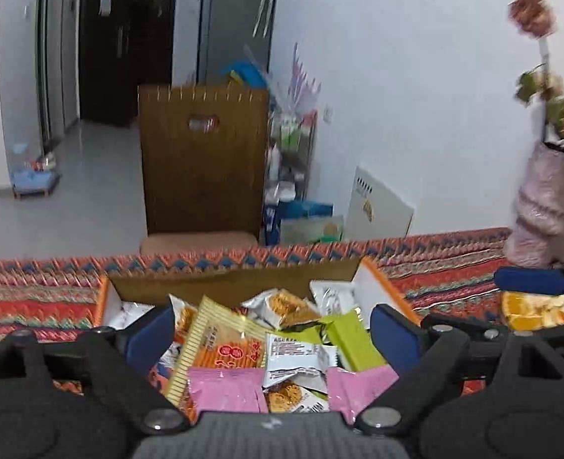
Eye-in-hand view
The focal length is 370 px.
Q: At what distance from the camera does point (550,292) appear?
A: Point (550,292) sits 7.4 inches from the camera.
Q: The pink bag @ (227,390) and the red patterned cloth @ (3,301): which is further from the camera?
A: Of the pair the pink bag @ (227,390) and the red patterned cloth @ (3,301), the one farther out is the red patterned cloth.
Q: How far does the camera sit from the whole pink vase @ (546,206)?
A: The whole pink vase @ (546,206) sits 21.5 inches from the camera.
Q: Can you tell how far the white packet @ (294,353) is from the camera?
A: The distance between the camera and the white packet @ (294,353) comes out to 13.8 inches.
Q: how far is it the red patterned cloth @ (3,301) to the whole pink vase @ (546,206)
A: A straight line from the red patterned cloth @ (3,301) to the whole pink vase @ (546,206) would be 34.9 inches long.
Q: Which would the camera see as farther away: the yellow striped packet @ (217,341) or the orange slices @ (536,311)?
A: Of the yellow striped packet @ (217,341) and the orange slices @ (536,311), the one with the larger depth is the orange slices.
Q: Which is at a greater distance from the camera, point (365,259) or point (453,189)?
A: When point (365,259) and point (453,189) are compared by camera distance, the farther is point (453,189).
Q: how much behind point (189,109) is point (37,90)
A: The additional distance from the camera to point (37,90), beyond point (189,109), is 61.2 inches.
